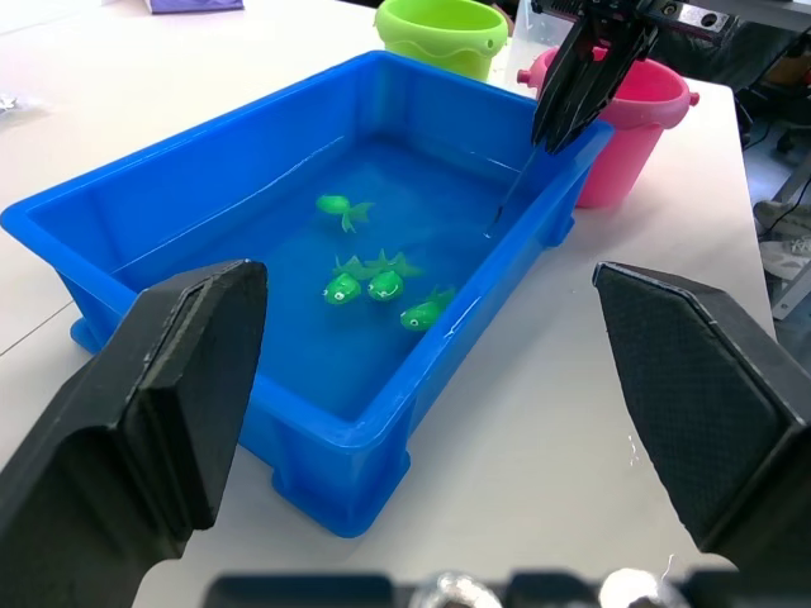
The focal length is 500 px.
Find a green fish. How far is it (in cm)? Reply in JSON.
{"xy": [336, 205], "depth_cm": 32.2}
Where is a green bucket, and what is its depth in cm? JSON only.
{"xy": [458, 37], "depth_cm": 37.7}
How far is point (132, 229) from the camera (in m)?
0.247
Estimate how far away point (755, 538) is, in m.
0.061
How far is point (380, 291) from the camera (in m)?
0.268
